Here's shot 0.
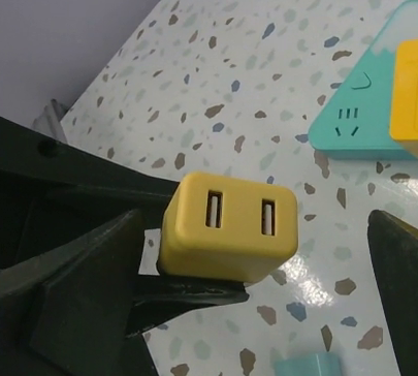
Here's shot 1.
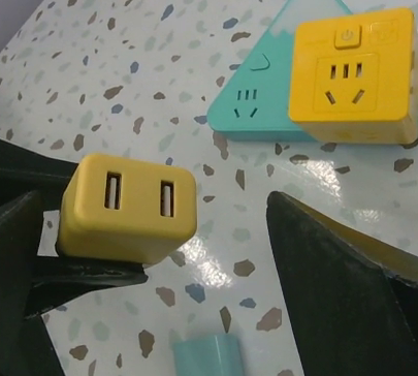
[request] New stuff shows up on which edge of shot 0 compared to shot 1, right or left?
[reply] Left
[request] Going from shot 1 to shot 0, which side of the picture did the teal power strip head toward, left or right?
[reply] Right
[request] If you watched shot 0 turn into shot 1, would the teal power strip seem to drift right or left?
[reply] Left
